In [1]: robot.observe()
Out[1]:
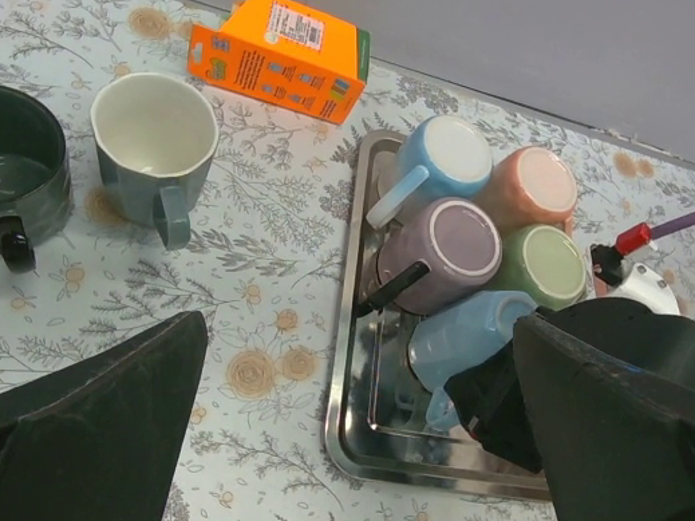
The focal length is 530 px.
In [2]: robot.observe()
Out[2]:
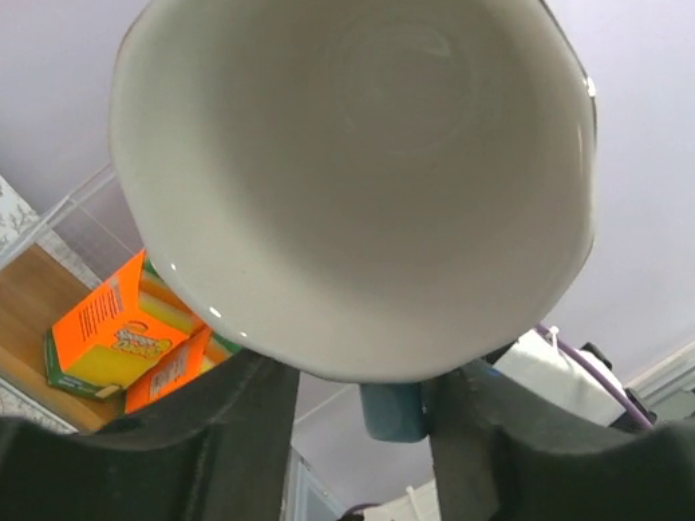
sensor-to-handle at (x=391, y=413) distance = 12.2 cm
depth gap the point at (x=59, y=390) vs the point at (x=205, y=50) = 41.5 cm
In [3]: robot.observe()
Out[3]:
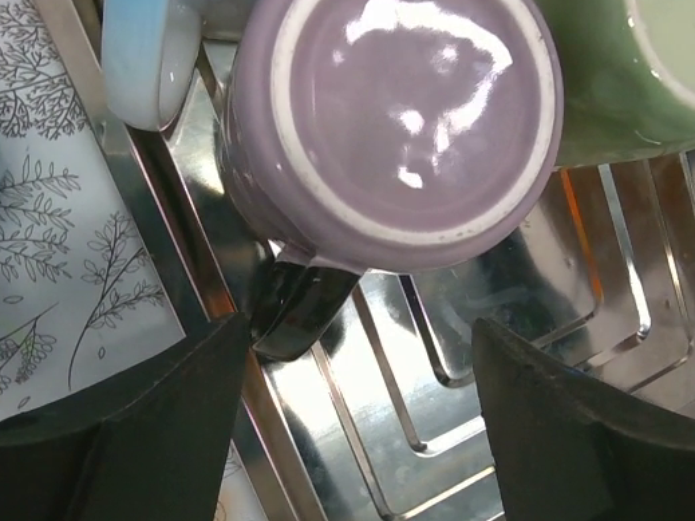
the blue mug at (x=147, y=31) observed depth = 12.9 cm
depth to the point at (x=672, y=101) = 13.6 cm
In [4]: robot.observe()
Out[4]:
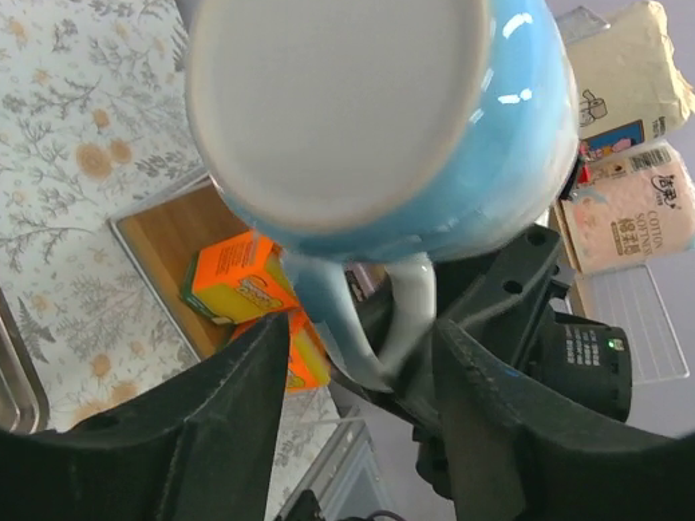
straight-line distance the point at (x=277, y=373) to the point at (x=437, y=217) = 5.9 cm
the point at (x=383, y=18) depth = 10.2 cm
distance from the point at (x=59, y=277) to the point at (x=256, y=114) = 45.0 cm
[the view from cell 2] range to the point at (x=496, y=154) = 10.0 cm
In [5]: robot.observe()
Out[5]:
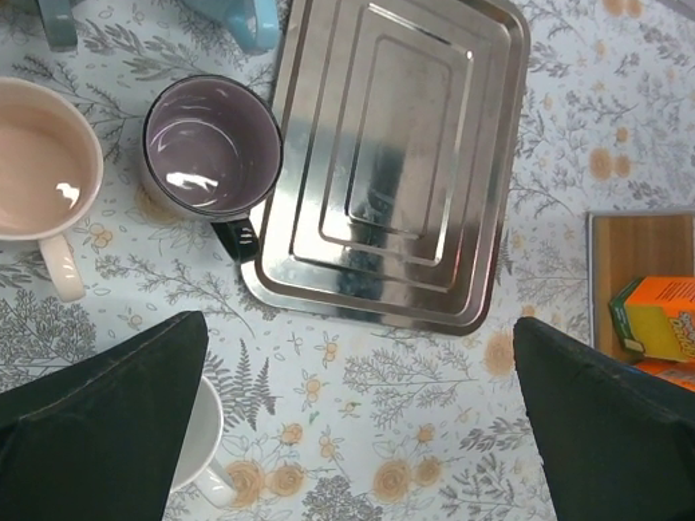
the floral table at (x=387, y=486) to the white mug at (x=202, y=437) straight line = 22.6 cm
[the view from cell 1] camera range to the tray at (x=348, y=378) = 45.7 cm
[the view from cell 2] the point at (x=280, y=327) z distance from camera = 10.1 cm
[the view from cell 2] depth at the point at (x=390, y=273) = 10.7 cm
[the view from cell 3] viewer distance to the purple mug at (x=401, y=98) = 12.0 cm
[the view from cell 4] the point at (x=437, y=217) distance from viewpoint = 10.9 cm
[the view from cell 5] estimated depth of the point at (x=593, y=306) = 60.9 cm
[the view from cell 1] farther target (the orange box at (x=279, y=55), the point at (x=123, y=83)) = The orange box at (x=279, y=55)
